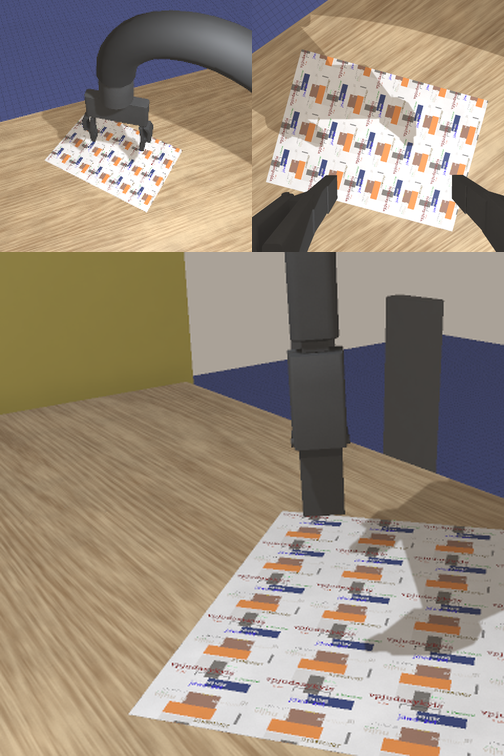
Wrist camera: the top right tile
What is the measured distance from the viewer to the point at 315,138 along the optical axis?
0.826ft

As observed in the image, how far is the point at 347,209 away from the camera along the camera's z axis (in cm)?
25.2

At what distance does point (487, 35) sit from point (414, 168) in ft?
0.769

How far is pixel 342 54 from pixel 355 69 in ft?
0.101

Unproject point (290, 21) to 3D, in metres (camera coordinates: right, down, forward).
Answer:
(-0.625, -0.748, 1.185)

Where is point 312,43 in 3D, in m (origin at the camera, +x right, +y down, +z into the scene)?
(-0.100, -0.125, 0.251)

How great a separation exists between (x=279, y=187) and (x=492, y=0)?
437 millimetres

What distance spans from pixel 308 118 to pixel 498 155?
29.9 centimetres

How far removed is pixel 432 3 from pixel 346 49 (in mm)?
149

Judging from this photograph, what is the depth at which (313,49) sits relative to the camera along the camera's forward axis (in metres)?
0.251

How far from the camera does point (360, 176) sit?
25.1 centimetres

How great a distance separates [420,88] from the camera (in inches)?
9.79

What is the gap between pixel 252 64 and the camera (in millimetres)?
253

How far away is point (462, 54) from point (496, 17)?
7.7cm

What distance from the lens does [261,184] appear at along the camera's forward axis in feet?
0.834

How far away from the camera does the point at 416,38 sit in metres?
0.248

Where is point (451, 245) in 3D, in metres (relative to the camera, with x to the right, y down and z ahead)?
(0.115, 0.186, 0.250)

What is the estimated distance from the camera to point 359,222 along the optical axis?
0.252 meters
